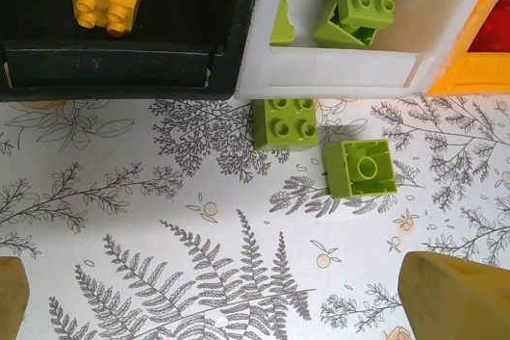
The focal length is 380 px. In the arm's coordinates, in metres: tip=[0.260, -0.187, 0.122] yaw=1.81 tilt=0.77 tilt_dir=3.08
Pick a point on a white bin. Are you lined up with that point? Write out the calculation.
White bin: pixel (346, 68)
Spot straight below the gripper: (153, 255)
Error right in the picture: about 0.095 m
Error up in the picture: about 0.095 m
Picture right, in the arm's axes = (cos(yaw), sin(yaw)) = (cos(1.81), sin(1.81)) = (-0.237, 0.972)
Picture up, in the arm's axes = (-sin(yaw), cos(yaw)) = (-0.972, -0.237)
Move = error right * picture right + error up * picture up = 0.095 * (-0.237, 0.972) + 0.095 * (-0.972, -0.237) = (-0.115, 0.070) m
New position = tip + move = (0.260, -0.187) + (-0.115, 0.070) = (0.145, -0.117) m
Distance to move = sqrt((-0.115)^2 + 0.070^2) = 0.135 m
Lined up (within 0.02 m)? 0.135 >= 0.02, so no
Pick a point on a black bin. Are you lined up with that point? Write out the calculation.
Black bin: pixel (106, 66)
Spot straight below the gripper: (153, 255)
Error right in the picture: about -0.030 m
Error up in the picture: about 0.084 m
Picture right, in the arm's axes = (cos(yaw), sin(yaw)) = (cos(1.81), sin(1.81)) = (-0.237, 0.972)
Picture up, in the arm's axes = (-sin(yaw), cos(yaw)) = (-0.972, -0.237)
Move = error right * picture right + error up * picture up = -0.030 * (-0.237, 0.972) + 0.084 * (-0.972, -0.237) = (-0.075, -0.049) m
New position = tip + move = (0.260, -0.187) + (-0.075, -0.049) = (0.185, -0.236) m
Distance to move = sqrt((-0.075)^2 + (-0.049)^2) = 0.090 m
Lined up (within 0.02 m)? 0.090 >= 0.02, so no
